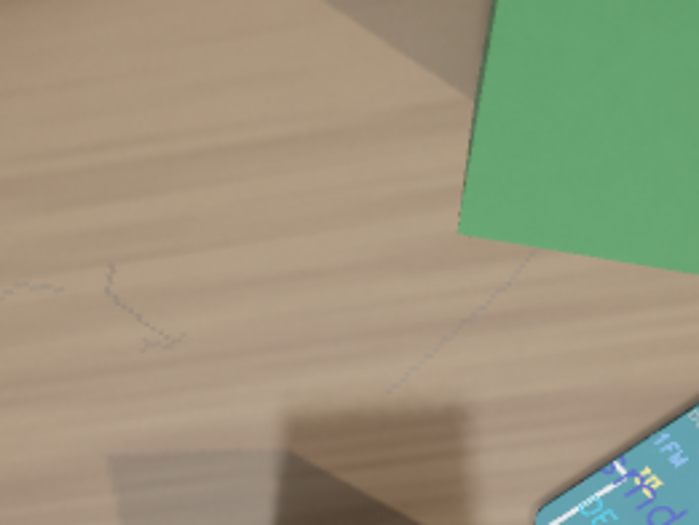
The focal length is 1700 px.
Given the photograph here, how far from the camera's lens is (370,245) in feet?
0.627

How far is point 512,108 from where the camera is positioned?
0.146m

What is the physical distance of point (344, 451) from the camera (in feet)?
0.666

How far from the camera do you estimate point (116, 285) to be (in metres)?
0.197

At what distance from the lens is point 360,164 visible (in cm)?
18.7

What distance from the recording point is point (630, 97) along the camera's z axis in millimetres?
144
